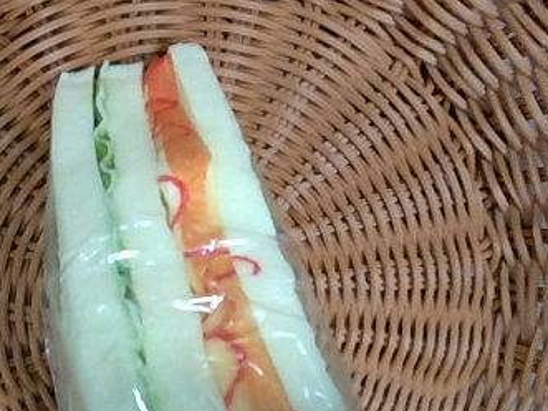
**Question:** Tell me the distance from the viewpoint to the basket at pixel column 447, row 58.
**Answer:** ~21.5 cm.

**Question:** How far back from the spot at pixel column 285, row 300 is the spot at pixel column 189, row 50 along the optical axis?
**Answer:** ~4.9 cm.

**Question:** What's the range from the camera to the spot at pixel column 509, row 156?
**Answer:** ~22.4 cm.

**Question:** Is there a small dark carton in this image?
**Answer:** No.

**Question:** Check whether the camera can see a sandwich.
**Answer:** Yes.

